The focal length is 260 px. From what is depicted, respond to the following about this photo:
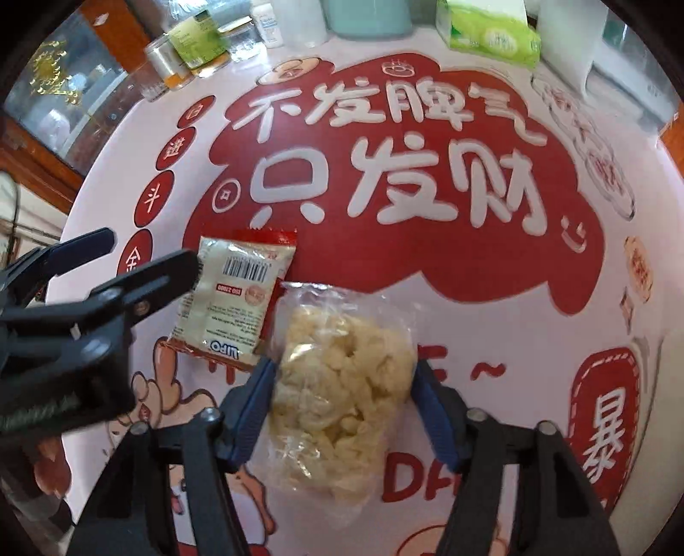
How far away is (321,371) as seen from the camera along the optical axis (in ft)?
0.308

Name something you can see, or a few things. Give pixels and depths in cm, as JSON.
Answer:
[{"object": "packet", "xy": [240, 291], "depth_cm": 12.9}]

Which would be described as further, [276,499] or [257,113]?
[257,113]

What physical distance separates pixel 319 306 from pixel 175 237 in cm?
14.0

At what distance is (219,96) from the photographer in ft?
0.719

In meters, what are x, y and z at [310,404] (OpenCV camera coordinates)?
(-0.012, 0.041, 0.091)

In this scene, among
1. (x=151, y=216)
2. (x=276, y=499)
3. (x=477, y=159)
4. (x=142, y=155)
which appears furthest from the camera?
(x=142, y=155)

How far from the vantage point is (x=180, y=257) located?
8.7 cm

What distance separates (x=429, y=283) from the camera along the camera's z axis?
0.131 meters

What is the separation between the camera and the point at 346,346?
9.7 centimetres

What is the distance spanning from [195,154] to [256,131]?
6.6 centimetres

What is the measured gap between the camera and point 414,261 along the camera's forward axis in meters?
0.135

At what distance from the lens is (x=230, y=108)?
20.4 centimetres

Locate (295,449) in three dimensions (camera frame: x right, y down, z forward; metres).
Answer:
(-0.019, 0.063, 0.091)

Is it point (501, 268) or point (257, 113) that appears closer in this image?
point (501, 268)

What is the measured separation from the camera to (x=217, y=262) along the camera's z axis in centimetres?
13.4

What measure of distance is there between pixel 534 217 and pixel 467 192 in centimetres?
5.0

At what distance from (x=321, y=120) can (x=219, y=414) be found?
20.7cm
